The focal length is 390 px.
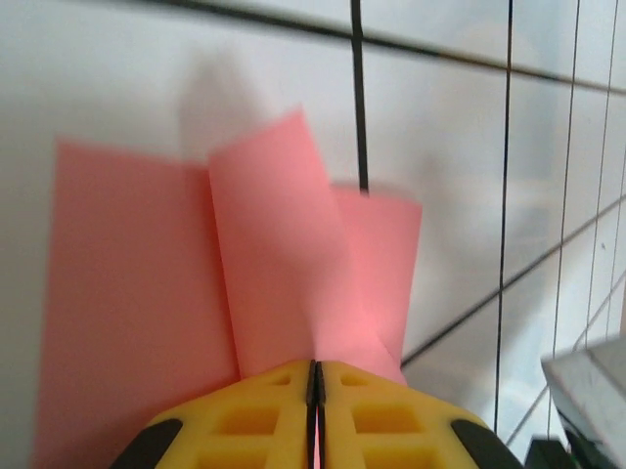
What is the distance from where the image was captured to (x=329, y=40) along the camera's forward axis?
91 mm

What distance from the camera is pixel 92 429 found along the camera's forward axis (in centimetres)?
6.5

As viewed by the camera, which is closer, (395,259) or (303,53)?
(303,53)

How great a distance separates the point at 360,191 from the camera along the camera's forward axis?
0.10 meters

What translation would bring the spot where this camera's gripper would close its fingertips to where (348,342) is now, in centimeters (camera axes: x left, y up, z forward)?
(-0.9, 0.6, 1.1)

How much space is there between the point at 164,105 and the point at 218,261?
3.1cm

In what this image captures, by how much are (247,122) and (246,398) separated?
0.176 ft

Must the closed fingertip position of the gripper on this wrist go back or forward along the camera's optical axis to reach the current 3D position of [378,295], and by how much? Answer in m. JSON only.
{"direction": "forward", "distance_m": 0.020}

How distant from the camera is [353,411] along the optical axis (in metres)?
0.07

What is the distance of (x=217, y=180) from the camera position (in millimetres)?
75

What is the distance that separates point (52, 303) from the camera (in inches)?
2.31

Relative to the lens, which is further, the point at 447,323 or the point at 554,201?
the point at 554,201

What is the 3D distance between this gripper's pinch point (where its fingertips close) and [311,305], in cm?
1.8

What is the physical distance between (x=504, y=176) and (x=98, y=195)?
0.544ft

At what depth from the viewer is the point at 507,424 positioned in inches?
8.53

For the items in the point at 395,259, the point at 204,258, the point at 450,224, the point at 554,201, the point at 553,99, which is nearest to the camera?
the point at 204,258

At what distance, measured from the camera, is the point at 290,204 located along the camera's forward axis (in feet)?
0.28

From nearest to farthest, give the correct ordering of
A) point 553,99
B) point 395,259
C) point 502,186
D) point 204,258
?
point 204,258 → point 395,259 → point 502,186 → point 553,99

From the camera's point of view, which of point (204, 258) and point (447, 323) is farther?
point (447, 323)

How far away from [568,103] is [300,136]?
0.711 ft

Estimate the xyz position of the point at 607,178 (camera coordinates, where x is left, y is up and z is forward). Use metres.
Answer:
(-0.255, 0.050, 0.329)

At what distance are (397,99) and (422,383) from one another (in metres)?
0.10

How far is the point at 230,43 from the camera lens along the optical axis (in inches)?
2.92

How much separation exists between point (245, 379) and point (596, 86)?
0.31m

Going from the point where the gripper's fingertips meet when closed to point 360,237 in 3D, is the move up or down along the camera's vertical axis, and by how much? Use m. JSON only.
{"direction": "up", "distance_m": 0.034}

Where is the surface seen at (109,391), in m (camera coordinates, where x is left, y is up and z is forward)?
(0.035, -0.027, 0.066)

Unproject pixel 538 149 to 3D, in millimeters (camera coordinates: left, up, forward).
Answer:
(-119, 45, 201)
